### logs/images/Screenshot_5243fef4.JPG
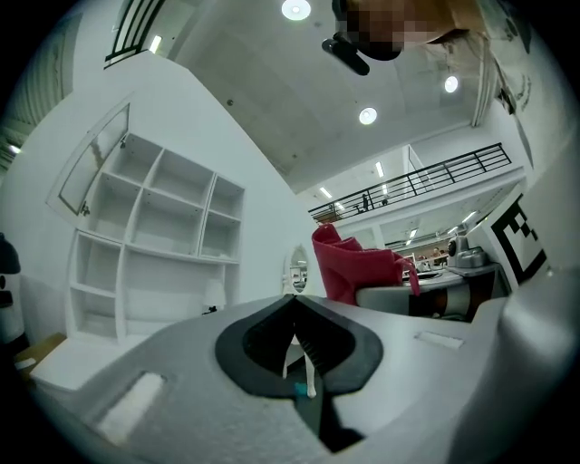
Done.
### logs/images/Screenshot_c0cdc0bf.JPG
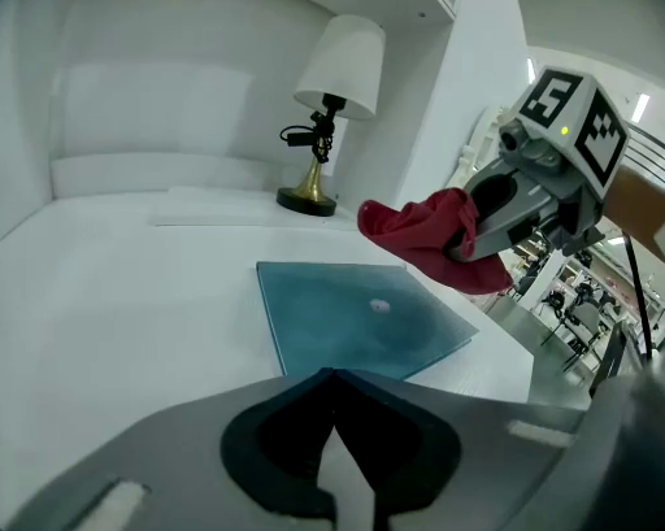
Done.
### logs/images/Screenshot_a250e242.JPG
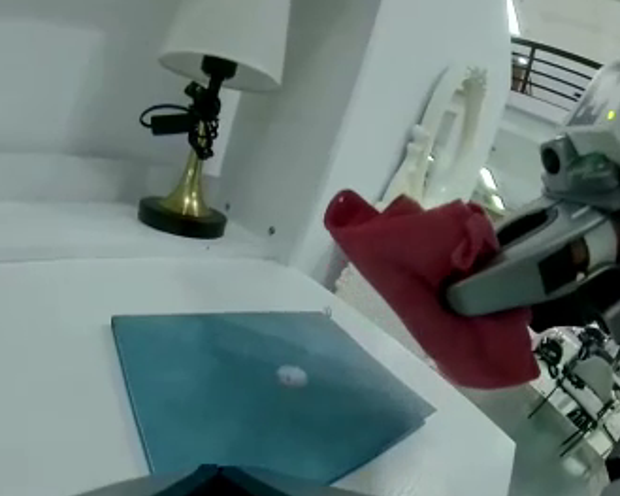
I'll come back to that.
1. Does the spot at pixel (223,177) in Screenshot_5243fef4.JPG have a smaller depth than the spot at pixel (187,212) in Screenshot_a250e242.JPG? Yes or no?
no
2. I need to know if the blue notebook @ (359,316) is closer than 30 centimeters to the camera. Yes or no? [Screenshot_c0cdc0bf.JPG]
yes
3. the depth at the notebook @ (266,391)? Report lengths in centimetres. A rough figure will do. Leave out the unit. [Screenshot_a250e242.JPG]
15
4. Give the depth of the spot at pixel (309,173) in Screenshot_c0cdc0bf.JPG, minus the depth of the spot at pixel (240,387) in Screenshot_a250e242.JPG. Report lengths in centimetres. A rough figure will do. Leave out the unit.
23
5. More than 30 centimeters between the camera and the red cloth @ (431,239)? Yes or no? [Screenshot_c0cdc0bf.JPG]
no
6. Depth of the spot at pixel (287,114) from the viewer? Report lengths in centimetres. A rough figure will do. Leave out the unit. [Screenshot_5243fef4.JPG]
342
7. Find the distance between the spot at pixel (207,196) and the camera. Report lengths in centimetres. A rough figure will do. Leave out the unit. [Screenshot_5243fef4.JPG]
80
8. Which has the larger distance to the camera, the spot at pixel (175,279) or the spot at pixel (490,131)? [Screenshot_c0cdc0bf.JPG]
spot at pixel (490,131)
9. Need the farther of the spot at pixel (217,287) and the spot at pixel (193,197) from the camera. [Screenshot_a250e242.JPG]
spot at pixel (193,197)
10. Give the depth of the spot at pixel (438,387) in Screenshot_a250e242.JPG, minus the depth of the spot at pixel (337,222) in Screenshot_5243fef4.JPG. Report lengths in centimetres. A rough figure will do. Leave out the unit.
-414
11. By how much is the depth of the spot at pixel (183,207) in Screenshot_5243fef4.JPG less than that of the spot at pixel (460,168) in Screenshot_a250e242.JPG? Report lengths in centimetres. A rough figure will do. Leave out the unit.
71
